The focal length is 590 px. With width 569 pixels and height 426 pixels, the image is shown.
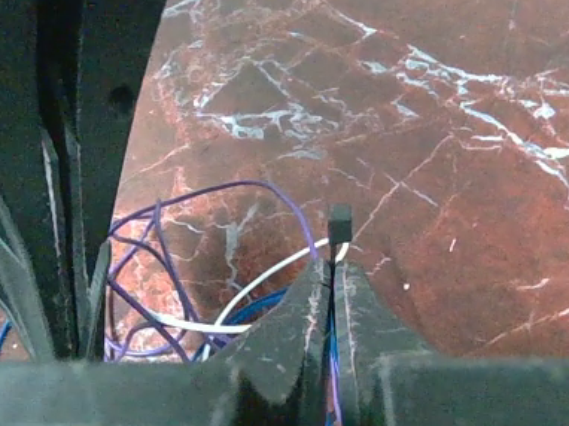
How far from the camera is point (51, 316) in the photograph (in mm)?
150

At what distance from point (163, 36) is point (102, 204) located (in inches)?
8.95

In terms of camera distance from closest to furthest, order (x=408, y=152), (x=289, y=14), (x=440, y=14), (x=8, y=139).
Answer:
(x=8, y=139), (x=408, y=152), (x=440, y=14), (x=289, y=14)

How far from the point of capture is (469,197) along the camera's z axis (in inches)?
8.66

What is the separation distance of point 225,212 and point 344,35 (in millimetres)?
117

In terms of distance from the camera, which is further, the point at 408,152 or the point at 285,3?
the point at 285,3

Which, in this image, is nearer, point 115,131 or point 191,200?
point 115,131

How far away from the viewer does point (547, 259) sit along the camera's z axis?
19.5cm

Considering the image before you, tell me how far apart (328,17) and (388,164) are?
4.50 inches

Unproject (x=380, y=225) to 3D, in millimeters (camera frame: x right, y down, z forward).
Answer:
(38, 5, 226)

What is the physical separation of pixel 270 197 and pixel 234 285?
0.04 metres

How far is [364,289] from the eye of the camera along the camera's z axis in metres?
0.12

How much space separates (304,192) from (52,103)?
0.12 meters

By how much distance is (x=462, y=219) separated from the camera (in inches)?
8.49

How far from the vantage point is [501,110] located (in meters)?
0.24

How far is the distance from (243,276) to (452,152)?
0.322 ft

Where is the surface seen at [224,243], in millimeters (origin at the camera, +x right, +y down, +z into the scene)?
(-24, 12, 246)

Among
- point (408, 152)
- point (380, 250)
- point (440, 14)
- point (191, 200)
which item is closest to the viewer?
point (380, 250)

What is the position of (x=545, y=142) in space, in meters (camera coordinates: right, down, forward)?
(0.104, -0.028, 0.223)

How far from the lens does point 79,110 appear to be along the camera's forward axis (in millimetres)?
142

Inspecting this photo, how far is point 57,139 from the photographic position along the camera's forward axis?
0.484 ft

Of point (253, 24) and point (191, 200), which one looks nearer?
point (191, 200)

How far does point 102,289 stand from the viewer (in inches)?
6.12
